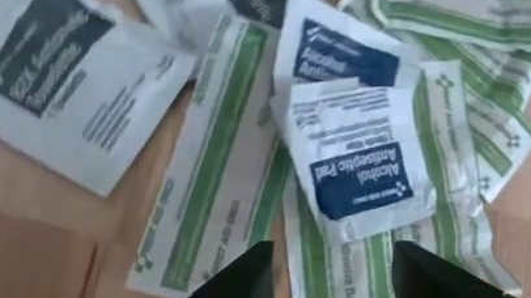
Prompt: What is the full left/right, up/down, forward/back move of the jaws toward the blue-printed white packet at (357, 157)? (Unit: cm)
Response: 0.7 cm right, 1.8 cm up, 2.8 cm forward

